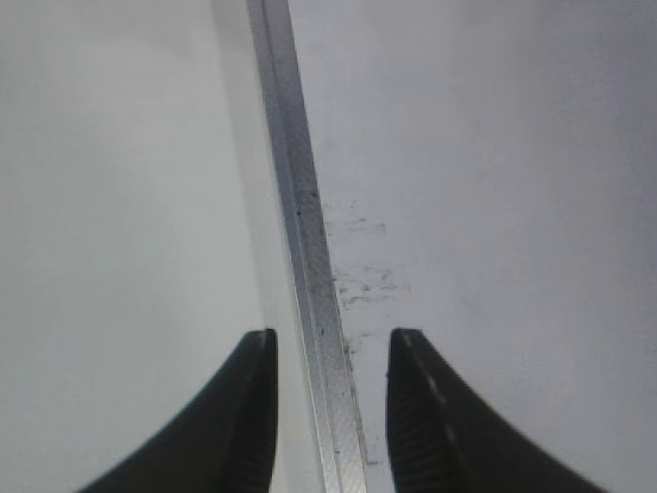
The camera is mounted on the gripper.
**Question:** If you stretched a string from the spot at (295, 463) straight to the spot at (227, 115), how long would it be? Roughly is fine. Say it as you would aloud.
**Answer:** fifteen centimetres

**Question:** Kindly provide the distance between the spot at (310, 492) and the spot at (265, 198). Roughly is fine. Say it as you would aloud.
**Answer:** thirteen centimetres

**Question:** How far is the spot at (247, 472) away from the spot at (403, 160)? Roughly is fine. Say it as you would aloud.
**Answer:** eighteen centimetres

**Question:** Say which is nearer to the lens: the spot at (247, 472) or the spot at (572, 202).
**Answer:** the spot at (247, 472)

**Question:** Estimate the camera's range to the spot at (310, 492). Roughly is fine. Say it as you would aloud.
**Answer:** twenty-six centimetres

